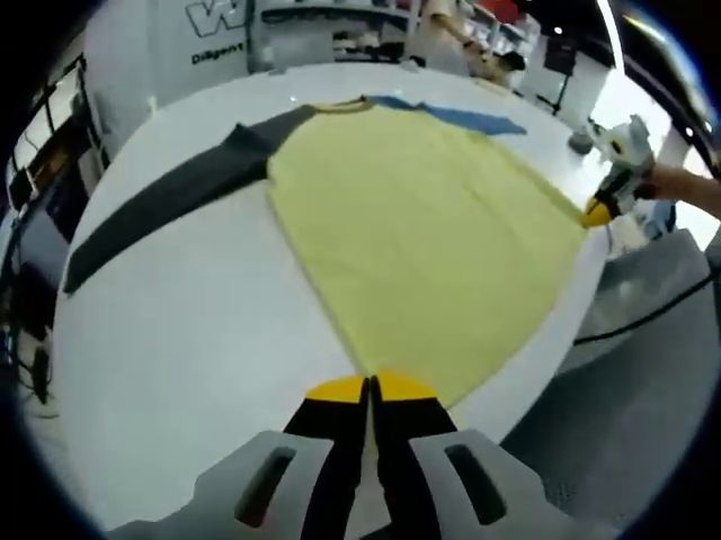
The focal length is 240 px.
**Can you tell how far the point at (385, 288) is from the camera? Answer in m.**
0.158 m.

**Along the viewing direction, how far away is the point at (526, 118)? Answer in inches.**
24.3 in.

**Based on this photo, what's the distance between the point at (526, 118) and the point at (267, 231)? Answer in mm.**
983 mm.

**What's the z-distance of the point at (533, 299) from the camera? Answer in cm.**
16.5 cm.

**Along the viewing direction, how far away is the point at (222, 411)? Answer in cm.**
10.3 cm.

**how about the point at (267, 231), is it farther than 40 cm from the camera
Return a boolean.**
False

